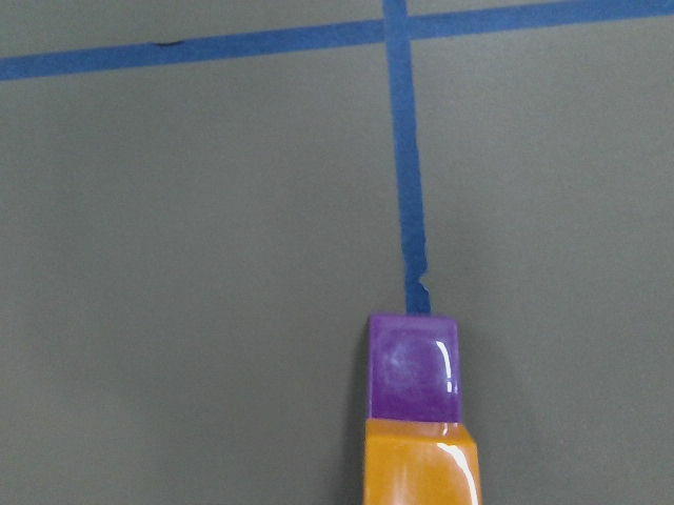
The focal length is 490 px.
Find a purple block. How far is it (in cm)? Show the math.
Position in the image: (415, 376)
Opposite edges: (370, 367), (458, 369)
Apparent size = sqrt((458 - 370)**2 + (369 - 367)**2) = 88 px
True size ~ 3.0 cm
Distance = focal length * true size / apparent size = 490 * 3.0 / 88 = 16.7 cm
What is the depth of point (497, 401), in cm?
19.5
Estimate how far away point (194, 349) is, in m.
0.202
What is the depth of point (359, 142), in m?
0.203
